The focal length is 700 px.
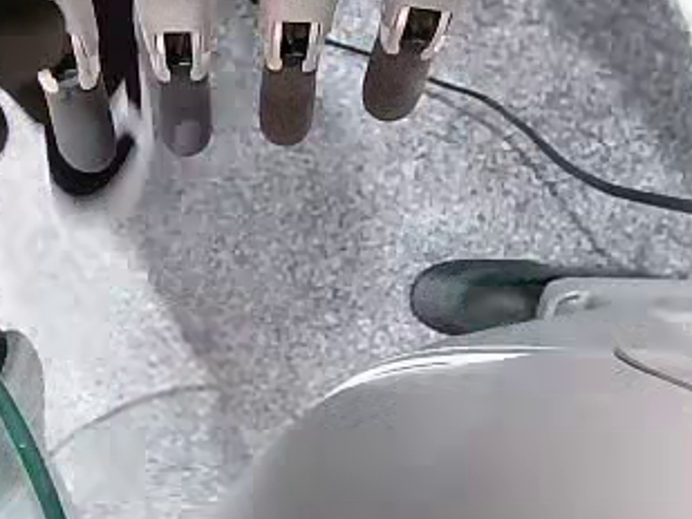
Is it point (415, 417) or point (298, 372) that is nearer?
point (415, 417)

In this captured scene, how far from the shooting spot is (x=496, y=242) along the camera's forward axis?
0.64 metres

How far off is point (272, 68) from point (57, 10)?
0.10 metres

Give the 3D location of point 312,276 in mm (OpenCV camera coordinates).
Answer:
(-32, 16, 664)

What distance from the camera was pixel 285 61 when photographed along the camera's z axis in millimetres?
154

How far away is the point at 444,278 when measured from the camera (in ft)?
2.07

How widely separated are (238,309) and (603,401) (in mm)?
498

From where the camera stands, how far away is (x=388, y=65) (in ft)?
0.54

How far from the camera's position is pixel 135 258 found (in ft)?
2.29

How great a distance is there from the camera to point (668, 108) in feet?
2.02

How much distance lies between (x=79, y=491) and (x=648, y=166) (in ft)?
2.02

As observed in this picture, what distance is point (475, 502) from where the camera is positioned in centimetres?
16.9

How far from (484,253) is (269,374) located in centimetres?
22.3

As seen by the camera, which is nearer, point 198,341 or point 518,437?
point 518,437

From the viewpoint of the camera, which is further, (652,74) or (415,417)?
(652,74)

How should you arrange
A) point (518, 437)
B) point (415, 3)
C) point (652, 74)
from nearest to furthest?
1. point (415, 3)
2. point (518, 437)
3. point (652, 74)

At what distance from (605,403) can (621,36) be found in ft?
1.60

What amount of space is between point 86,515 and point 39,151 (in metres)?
0.40

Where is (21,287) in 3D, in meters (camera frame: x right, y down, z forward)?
(-0.354, 0.030, 0.729)

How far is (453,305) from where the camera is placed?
2.039 ft

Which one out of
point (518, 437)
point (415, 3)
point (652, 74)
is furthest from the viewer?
point (652, 74)

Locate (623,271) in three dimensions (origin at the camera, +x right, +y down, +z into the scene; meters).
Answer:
(0.217, 0.011, 0.622)

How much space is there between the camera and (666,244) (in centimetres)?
61.7
